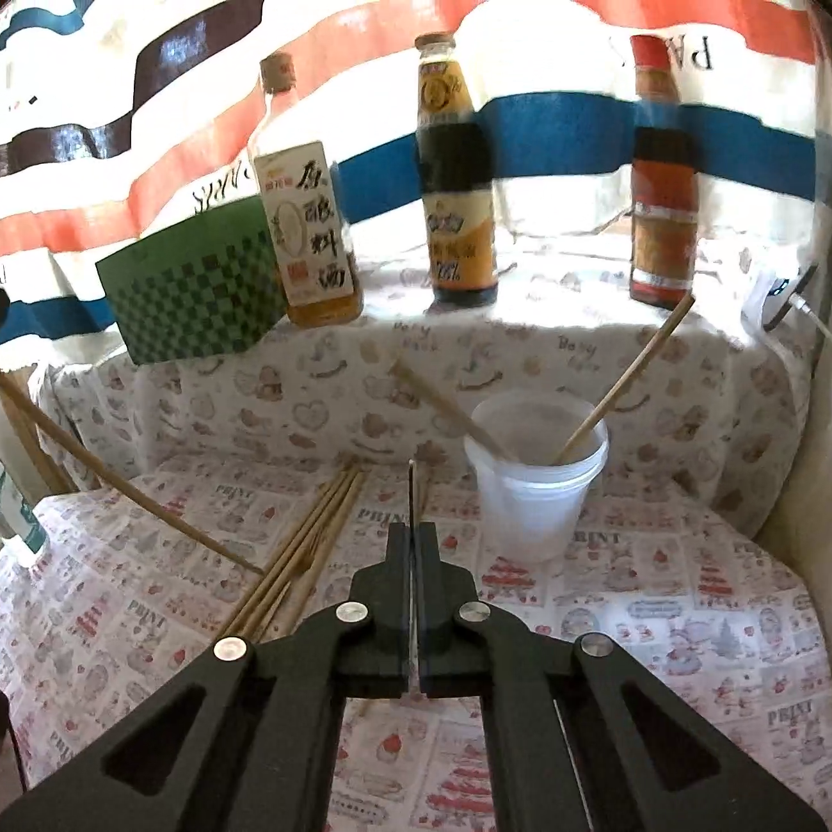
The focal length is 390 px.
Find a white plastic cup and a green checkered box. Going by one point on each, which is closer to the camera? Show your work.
White plastic cup: pixel (536, 487), depth ≈ 22.2 cm
Green checkered box: pixel (193, 288), depth ≈ 28.5 cm
Compare the depths: 22.2 < 28.5
Answer: white plastic cup
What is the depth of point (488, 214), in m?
0.272
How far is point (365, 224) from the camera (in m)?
0.322
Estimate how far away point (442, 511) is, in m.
0.337
